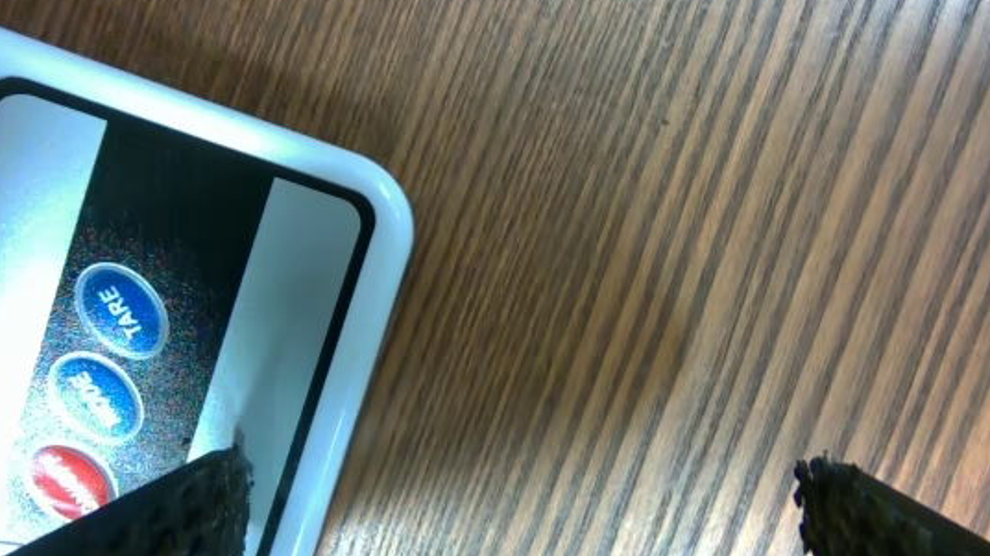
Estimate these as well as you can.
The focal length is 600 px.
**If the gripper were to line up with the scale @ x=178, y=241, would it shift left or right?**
I'm going with left.

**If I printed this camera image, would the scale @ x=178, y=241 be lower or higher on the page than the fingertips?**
In the camera image, the scale @ x=178, y=241 appears higher than the fingertips.

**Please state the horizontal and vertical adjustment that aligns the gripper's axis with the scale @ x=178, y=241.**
Go 0.054m to the left and 0.037m up.

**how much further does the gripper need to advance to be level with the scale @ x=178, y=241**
About 0.013m, forward only.

